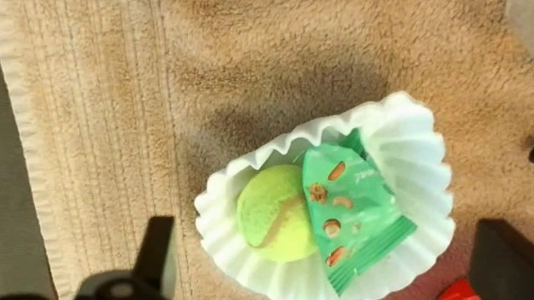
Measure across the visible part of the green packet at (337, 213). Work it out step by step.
True span ≈ 5.5 cm
Opposite edges: (312, 230), (385, 182)
Apparent span = √((385 - 312)² + (230 - 182)²) = 87 px
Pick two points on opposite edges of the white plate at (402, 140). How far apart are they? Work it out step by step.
True span ≈ 16.1 cm
Opposite edges: (210, 255), (450, 175)
Apparent span = √((450 - 210)² + (255 - 175)²) = 253 px
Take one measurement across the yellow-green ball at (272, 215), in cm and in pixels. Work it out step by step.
True span ≈ 4.6 cm
Opposite edges: (238, 222), (307, 209)
Apparent span = √((307 - 238)² + (222 - 209)²) = 70 px
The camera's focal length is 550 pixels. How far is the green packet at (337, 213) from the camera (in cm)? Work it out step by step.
Depth = focal length · true span / apparent span = 550 · 5.5 / 87 = 34.8 cm
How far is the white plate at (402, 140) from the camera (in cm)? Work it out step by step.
Depth = focal length · true span / apparent span = 550 · 16.1 / 253 = 35.0 cm
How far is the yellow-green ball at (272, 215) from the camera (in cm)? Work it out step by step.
Depth = focal length · true span / apparent span = 550 · 4.6 / 70 = 36.1 cm
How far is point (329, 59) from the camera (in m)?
0.346
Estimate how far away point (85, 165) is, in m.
0.388
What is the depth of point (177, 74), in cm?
35.3
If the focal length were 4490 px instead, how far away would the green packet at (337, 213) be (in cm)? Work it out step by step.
Depth = focal length · true span / apparent span = 4490 · 5.5 / 87 = 283.9 cm
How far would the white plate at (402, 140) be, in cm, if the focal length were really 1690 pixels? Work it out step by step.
Depth = focal length · true span / apparent span = 1690 · 16.1 / 253 = 107.5 cm
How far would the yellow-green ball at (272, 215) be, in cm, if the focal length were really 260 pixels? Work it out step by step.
Depth = focal length · true span / apparent span = 260 · 4.6 / 70 = 17.1 cm
